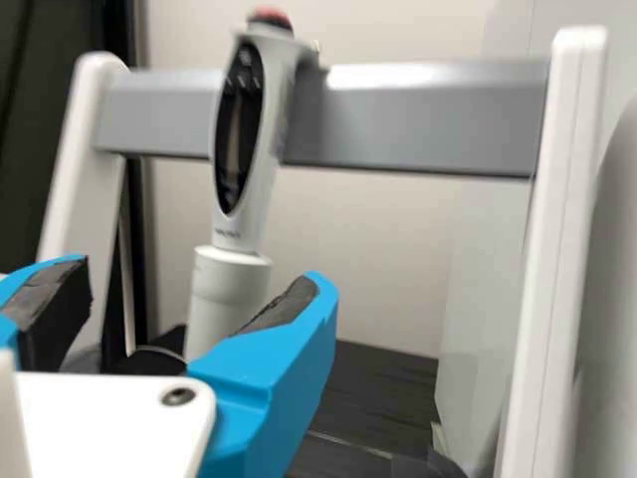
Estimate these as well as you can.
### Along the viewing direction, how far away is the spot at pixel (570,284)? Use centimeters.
It's about 16.5 centimeters away.

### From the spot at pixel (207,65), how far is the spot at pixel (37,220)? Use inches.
~20.6 inches

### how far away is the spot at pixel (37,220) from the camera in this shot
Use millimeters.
Maybe 985 millimeters.

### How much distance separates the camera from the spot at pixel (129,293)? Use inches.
It's about 48.8 inches away.

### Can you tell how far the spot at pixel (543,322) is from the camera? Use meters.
Maybe 0.167 meters.

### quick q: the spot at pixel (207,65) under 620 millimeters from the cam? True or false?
false

